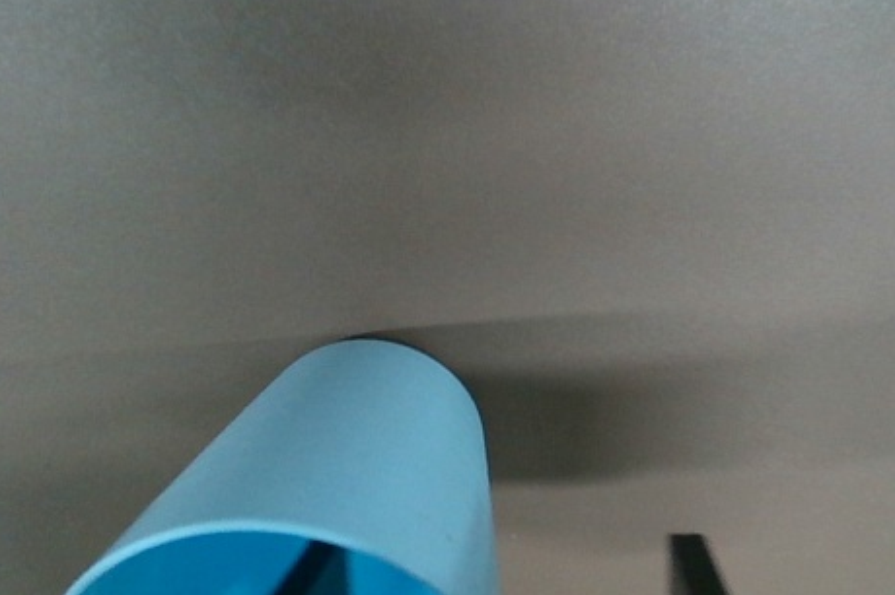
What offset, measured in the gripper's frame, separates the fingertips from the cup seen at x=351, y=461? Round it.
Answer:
left 3 centimetres, then up 3 centimetres, then back 2 centimetres
